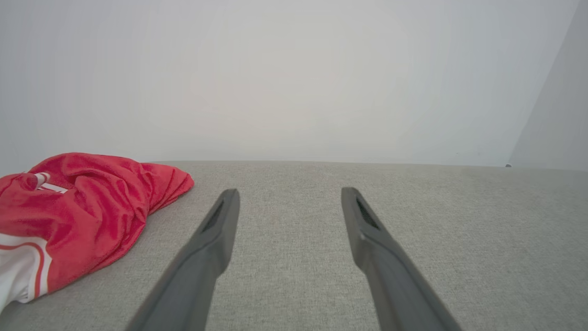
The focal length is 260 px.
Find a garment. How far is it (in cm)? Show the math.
Position in the image: (56, 223)
Edge pixels: (21, 173), (84, 274)
Size in pixels = √((84 − 21)² + (274 − 173)²) = 119 px
True size ≈ 10.4 cm
Depth = focal length × true size / size in pixels = 260 × 10.4 / 119 = 22.7 cm
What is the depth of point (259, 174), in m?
0.375
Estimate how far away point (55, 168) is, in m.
0.286
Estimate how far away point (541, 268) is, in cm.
22.3
